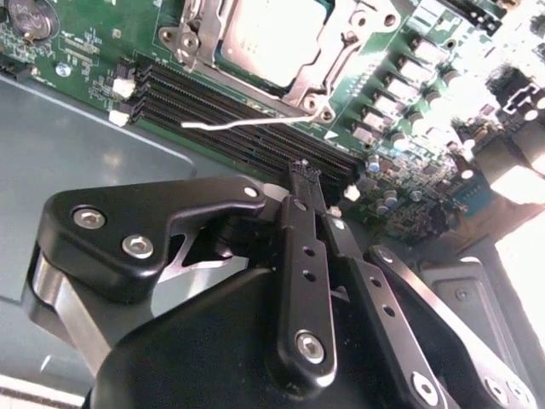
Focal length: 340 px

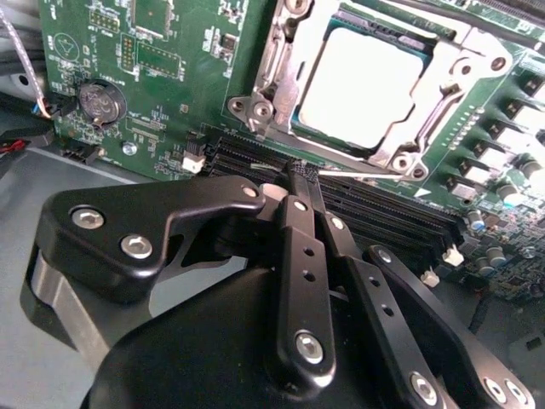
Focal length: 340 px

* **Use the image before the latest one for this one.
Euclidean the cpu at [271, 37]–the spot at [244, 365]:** 0.145 metres
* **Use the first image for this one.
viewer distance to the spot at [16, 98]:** 0.188 metres
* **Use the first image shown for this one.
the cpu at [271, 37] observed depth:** 0.159 metres
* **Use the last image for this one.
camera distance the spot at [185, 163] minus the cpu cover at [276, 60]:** 0.025 metres
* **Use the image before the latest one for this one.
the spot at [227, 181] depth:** 0.112 metres
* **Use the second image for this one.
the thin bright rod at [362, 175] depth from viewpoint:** 0.170 metres
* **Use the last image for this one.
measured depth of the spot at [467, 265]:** 0.200 metres
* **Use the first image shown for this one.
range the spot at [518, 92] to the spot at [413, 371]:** 0.154 metres
